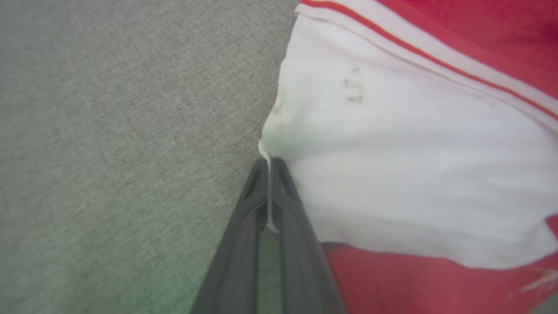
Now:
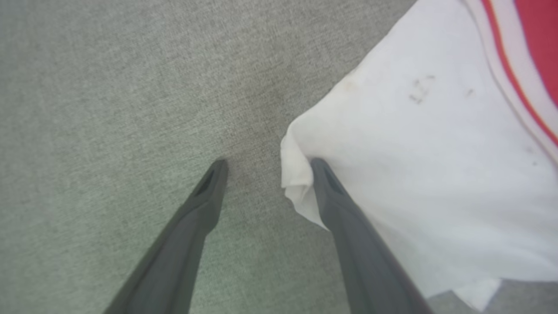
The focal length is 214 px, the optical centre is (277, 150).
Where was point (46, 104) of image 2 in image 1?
out of view
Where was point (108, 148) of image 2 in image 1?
out of view
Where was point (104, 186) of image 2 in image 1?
out of view
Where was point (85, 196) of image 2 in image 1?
out of view
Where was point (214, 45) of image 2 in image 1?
out of view
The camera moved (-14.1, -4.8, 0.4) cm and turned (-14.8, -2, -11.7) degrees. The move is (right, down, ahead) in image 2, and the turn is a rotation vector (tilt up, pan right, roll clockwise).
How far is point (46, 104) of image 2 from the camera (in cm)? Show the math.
In image 1: out of view, so can't triangulate
Depth by eye ≈ 10.8 cm
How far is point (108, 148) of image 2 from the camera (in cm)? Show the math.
In image 1: out of view, so can't triangulate
Depth by eye ≈ 10.5 cm
